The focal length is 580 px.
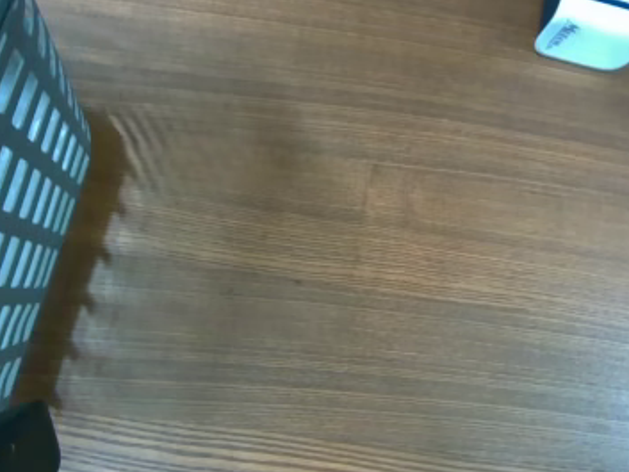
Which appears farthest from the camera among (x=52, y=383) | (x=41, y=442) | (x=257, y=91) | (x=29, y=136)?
(x=257, y=91)

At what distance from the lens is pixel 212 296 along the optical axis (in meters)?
0.448

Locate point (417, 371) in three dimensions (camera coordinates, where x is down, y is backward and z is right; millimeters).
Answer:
(107, -457, 83)

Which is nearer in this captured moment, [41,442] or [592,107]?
[41,442]

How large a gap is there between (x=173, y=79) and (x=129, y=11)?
6.7 centimetres

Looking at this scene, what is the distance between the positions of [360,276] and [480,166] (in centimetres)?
14.0

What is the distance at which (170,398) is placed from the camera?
0.437 m

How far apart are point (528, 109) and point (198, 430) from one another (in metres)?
0.378

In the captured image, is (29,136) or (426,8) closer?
(29,136)

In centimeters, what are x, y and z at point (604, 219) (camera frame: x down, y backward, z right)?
(-1.4, -48.9, 25.4)

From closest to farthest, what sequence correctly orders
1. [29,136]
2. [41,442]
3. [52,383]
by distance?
[41,442]
[29,136]
[52,383]

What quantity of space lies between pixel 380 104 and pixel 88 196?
24.3cm

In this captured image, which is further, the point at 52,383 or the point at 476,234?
the point at 476,234

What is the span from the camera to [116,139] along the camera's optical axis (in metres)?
0.456

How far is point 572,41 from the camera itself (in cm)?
47.4

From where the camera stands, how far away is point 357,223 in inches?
18.39

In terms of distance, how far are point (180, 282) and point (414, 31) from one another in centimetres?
28.7

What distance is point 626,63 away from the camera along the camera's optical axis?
48.4 centimetres

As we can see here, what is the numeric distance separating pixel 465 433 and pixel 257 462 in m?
0.164

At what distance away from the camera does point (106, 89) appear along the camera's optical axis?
0.460 metres

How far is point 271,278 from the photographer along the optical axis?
45.4 centimetres

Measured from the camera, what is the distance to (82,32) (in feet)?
1.523

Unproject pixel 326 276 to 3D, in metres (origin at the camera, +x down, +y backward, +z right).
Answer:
(0.032, -0.459, 0.011)
